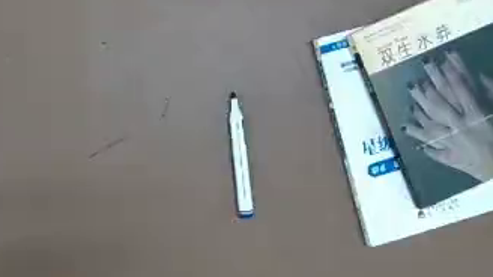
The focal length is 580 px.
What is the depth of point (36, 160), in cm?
62.8
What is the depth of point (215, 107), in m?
0.641
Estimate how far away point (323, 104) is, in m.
0.649
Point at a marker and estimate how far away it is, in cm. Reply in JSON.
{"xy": [236, 121], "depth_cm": 63.6}
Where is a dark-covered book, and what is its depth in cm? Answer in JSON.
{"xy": [444, 68], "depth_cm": 62.8}
